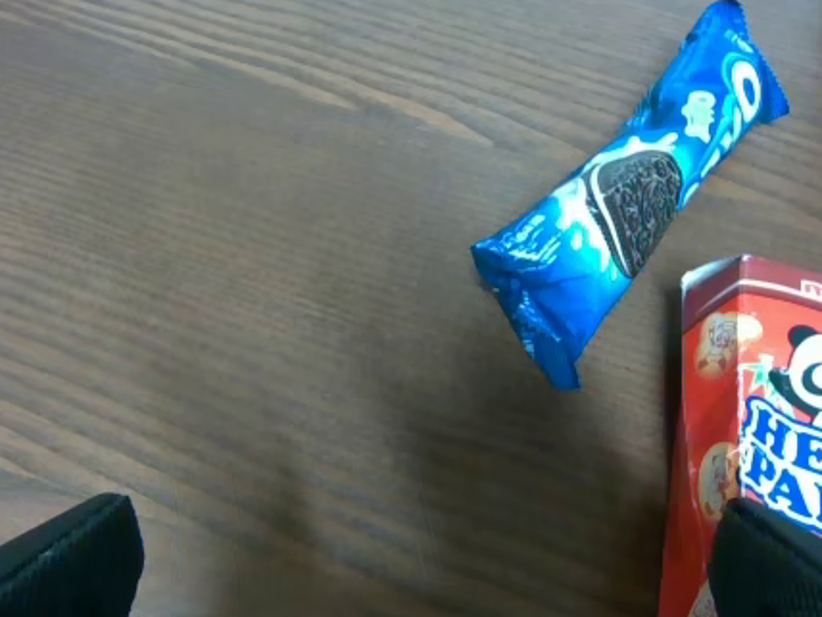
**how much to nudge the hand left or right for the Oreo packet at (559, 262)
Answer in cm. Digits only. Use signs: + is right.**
4.1

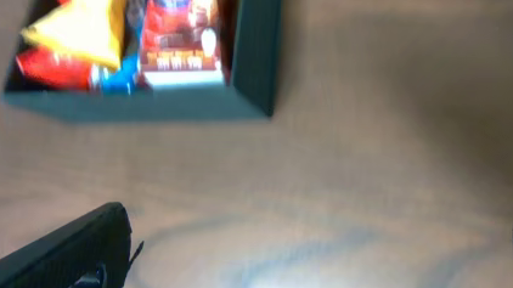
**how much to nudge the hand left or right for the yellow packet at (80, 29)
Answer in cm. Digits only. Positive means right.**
-17.3

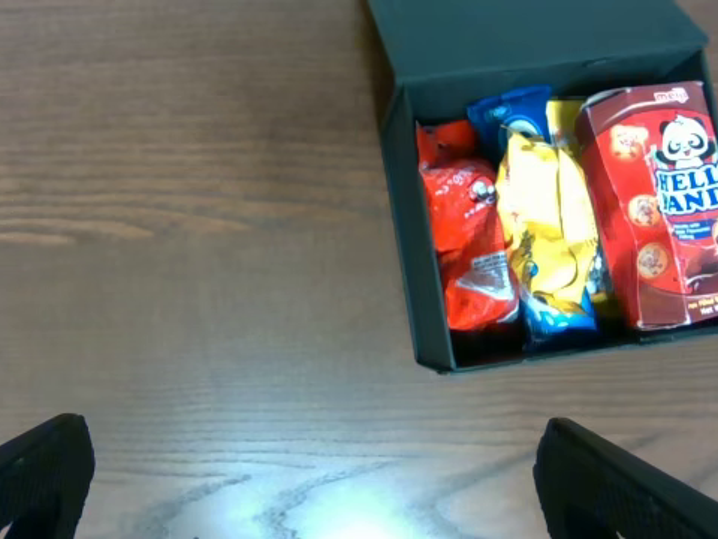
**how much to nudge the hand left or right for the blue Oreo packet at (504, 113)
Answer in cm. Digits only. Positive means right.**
13.0

